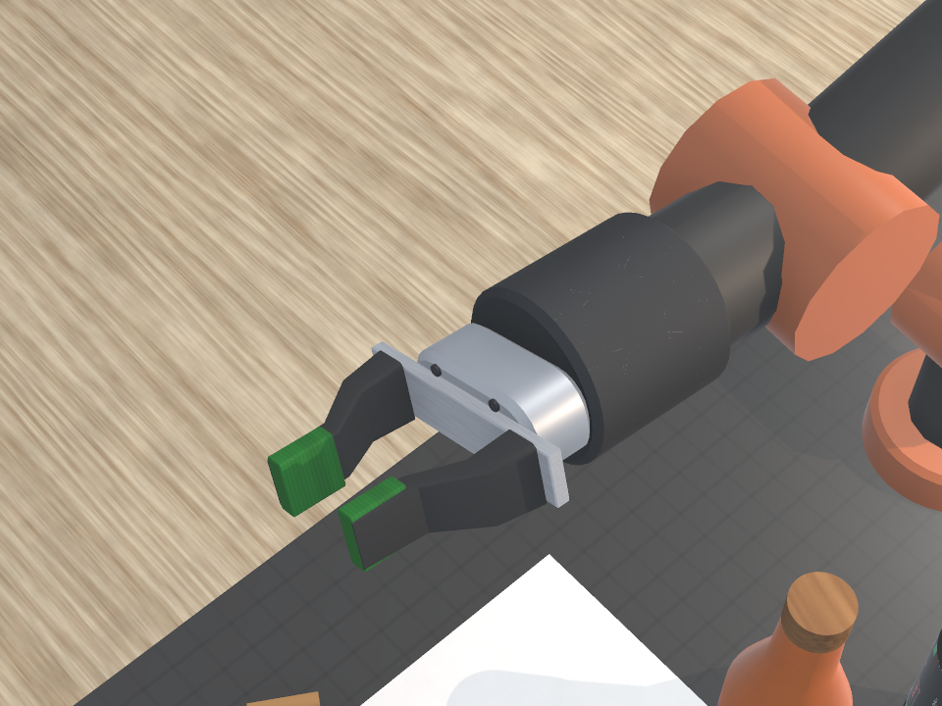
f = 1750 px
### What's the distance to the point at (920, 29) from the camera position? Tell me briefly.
0.691 meters or so.

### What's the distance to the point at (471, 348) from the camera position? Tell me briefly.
0.638 meters or so.

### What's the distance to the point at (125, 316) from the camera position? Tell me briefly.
1.949 meters or so.

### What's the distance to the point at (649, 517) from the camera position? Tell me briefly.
1.032 meters or so.

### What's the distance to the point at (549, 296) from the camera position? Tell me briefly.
0.624 meters or so.

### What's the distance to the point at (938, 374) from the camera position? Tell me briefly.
0.982 meters or so.

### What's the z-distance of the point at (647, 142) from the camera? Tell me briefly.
Maybe 2.108 meters.

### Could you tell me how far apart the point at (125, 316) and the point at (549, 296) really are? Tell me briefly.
Just about 1.388 meters.

